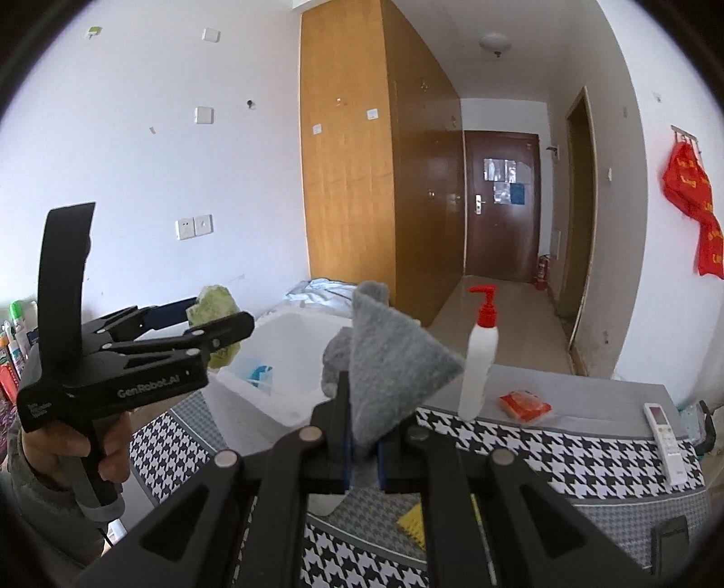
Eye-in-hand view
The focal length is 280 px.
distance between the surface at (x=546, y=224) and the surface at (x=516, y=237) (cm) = 49
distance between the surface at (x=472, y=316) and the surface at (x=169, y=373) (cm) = 259
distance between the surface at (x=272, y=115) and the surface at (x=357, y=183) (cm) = 64
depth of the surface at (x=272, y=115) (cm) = 121
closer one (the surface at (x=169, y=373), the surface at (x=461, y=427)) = surface at (x=169, y=373)
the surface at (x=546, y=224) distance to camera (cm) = 292
